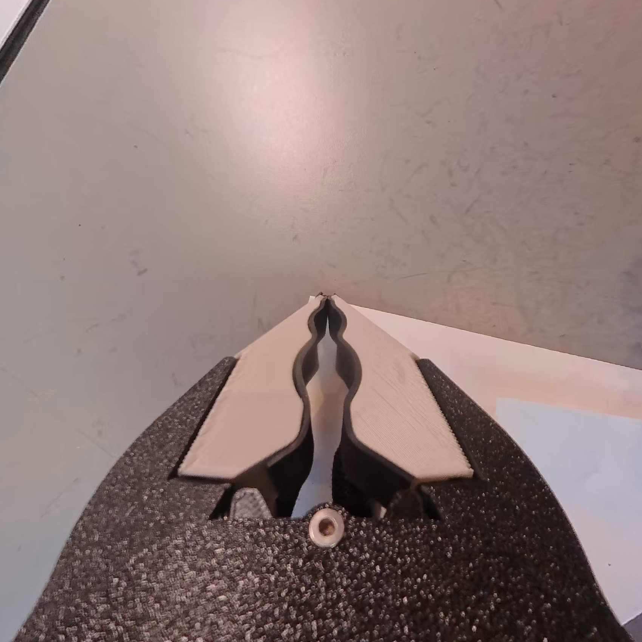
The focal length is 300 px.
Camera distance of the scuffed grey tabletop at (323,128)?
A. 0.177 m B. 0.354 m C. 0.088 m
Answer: A
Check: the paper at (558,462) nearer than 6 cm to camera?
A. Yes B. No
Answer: B
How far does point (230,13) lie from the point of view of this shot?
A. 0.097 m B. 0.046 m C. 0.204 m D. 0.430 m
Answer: C
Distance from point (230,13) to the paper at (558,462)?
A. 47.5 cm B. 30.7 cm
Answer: B
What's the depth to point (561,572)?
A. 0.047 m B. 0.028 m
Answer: A
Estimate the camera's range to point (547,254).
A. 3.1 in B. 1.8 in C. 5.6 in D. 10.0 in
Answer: C
